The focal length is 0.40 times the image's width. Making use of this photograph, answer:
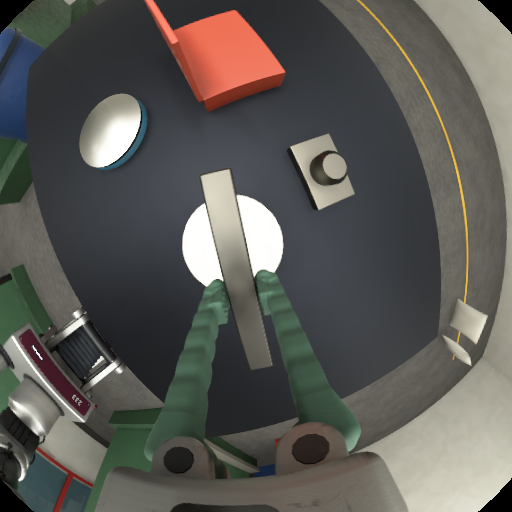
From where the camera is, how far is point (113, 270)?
36.4 centimetres

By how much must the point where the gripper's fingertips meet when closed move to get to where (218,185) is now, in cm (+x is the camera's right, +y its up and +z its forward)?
(-1.5, 7.8, -3.3)

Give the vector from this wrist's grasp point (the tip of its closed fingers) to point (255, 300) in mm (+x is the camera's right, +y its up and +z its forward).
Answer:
(11, -7, -11)

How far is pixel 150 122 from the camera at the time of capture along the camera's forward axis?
11.68 inches

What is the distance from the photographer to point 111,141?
0.876 feet

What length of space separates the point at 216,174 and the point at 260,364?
6.68 inches

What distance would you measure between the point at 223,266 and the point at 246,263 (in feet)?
0.057

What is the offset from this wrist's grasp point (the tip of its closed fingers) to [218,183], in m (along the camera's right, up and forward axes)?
(-0.015, 0.080, -0.033)

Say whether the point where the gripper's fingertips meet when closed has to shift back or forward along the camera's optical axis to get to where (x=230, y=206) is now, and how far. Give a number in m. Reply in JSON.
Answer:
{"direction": "back", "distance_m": 0.029}

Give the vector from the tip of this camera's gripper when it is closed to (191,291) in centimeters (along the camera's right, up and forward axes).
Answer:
(-11.5, -4.2, 21.3)

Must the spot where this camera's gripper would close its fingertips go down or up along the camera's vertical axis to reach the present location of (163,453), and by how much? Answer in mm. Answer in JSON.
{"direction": "down", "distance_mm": 27}

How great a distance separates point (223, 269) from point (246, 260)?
1.9cm

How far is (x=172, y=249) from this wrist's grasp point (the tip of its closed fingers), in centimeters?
24.3

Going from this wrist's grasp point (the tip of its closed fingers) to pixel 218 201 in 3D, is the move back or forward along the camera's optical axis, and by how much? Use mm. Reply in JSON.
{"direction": "back", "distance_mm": 31}

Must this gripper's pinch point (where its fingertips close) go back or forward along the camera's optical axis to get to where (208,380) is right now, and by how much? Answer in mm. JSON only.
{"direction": "back", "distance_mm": 92}

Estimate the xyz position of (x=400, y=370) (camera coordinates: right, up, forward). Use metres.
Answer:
(1.580, -1.252, 1.592)

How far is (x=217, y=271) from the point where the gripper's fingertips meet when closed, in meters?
0.198

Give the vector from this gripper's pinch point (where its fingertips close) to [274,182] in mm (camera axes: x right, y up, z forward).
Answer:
(44, 157, 172)

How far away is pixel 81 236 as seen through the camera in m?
0.339

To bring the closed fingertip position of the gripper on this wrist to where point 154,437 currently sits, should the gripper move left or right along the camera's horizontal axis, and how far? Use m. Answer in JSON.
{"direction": "left", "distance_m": 0.020}
